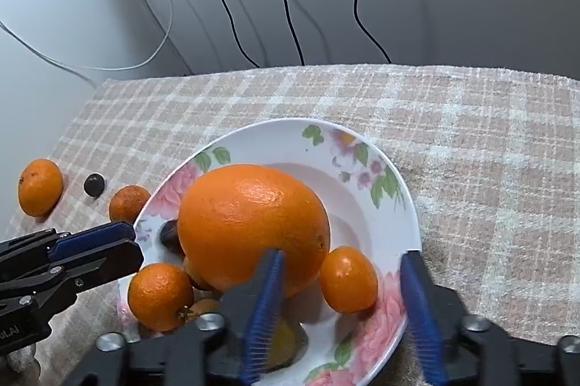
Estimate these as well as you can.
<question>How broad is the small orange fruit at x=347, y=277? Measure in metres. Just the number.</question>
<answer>0.023</answer>
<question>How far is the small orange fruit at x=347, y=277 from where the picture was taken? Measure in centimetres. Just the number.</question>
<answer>12.7</answer>
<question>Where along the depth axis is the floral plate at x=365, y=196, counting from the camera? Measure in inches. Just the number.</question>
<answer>6.8</answer>
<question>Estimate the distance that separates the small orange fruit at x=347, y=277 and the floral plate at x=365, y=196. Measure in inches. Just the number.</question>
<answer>2.1</answer>
